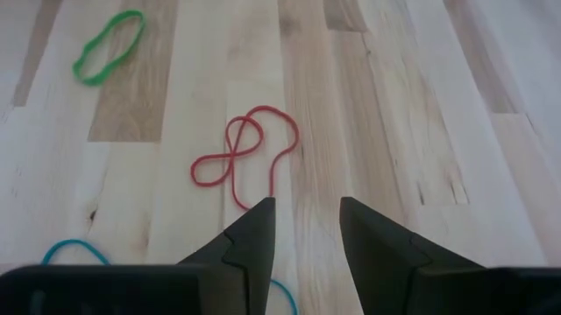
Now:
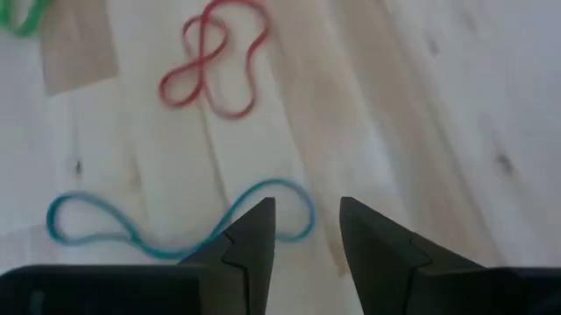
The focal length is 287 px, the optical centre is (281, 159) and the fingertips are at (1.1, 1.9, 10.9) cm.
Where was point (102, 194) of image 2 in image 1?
[107, 247]
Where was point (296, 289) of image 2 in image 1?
out of view
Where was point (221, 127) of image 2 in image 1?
[234, 215]
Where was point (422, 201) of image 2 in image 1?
out of view
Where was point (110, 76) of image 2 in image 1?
[152, 142]
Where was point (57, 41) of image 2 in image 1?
[114, 99]
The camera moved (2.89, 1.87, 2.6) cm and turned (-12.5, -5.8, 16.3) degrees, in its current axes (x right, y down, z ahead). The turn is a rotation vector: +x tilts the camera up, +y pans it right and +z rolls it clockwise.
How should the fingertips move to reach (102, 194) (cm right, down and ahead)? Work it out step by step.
Same point in image 1: (107, 247)
Lens distortion: small
Corrected for the turn = (107, 247) rotated by (12.5, 5.8, -16.3) degrees = (172, 216)
Shift in x = 172 - 102 = 70 px
Pixels from centre = 172 - 281 = -109 px
Depth = (focal length * move right - pixels from centre * move ahead) / shift = (287 * 2.89 - (-109) * 2.6) / 70 = (829.43 - (-283.4)) / 70 = 1112.83 / 70 = 15.9 cm
Right of the camera = (x - centre x) * depth / focal length = (102 - 281) * 15.9 / 287 = -9.9 cm
Down from the camera = (y - centre y) * depth / focal length = (194 - 159) * 15.9 / 287 = 1.9 cm
From the fingertips = (right, down, depth) - fingertips = (-9.9, 1.9, 15.9) - (1.1, 1.9, 10.9) = (-11.0, 0.0, 5.0) cm
Between the fingers? no
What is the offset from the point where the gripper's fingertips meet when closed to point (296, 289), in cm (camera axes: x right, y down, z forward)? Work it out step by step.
Same point in image 1: out of view, so can't triangulate
Estimated depth ≈ 14.3 cm
Right of the camera = (x - centre x) * depth / focal length = (296 - 281) * 14.3 / 287 = 0.7 cm
Down from the camera = (y - centre y) * depth / focal length = (289 - 159) * 14.3 / 287 = 6.5 cm
From the fingertips = (right, down, depth) - fingertips = (0.7, 6.5, 14.3) - (1.1, 1.9, 10.9) = (-0.4, 4.6, 3.4) cm
Between the fingers? no
